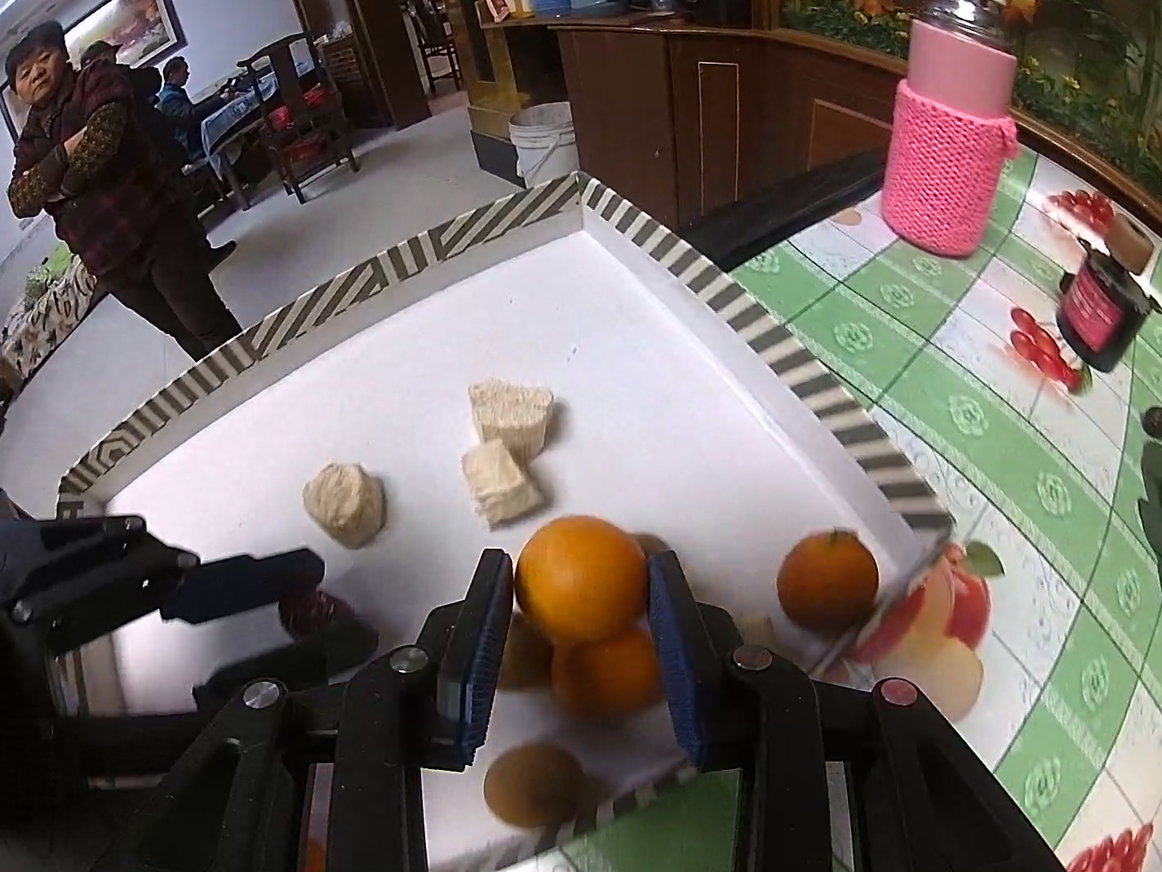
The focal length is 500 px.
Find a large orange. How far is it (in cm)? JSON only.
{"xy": [583, 585], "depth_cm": 10.6}
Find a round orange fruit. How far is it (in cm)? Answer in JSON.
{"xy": [827, 581], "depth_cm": 12.3}
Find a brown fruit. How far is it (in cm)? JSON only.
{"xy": [537, 780], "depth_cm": 10.8}
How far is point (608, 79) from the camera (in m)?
1.13
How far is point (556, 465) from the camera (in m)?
0.18
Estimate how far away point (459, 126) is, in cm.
262.9
